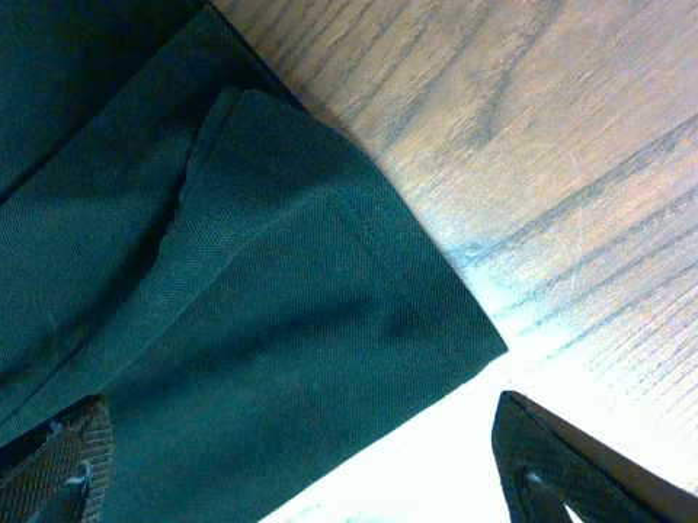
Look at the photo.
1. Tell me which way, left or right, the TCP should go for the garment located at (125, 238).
Left, as far as I can tell.
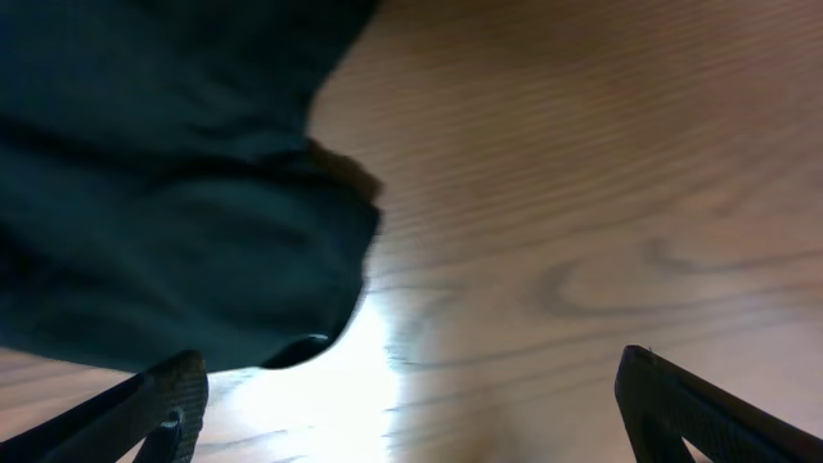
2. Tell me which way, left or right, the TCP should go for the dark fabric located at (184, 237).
Left, as far as I can tell.
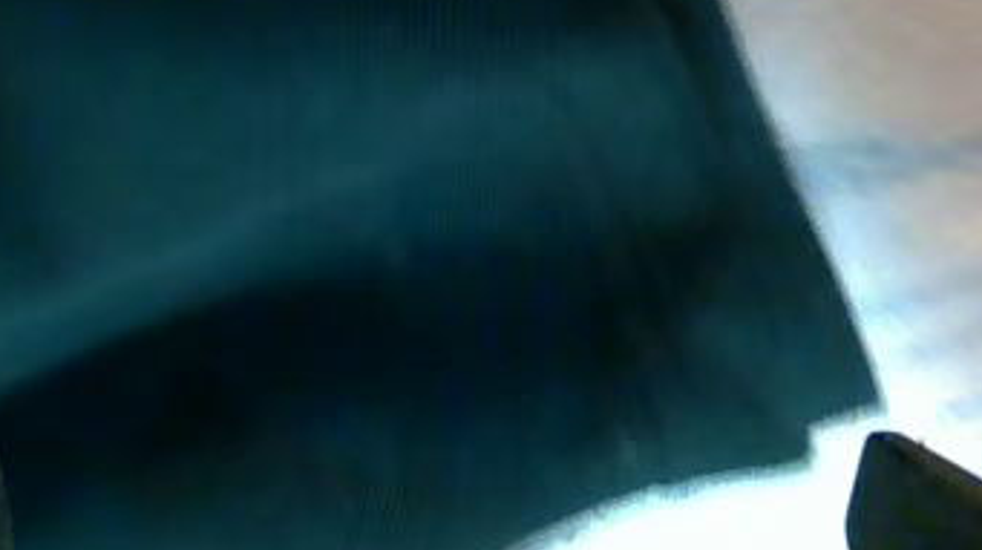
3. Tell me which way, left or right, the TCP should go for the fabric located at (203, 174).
Left, as far as I can tell.
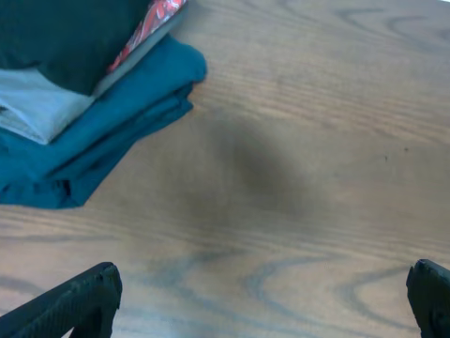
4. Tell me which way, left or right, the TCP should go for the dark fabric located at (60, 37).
Left, as far as I can tell.
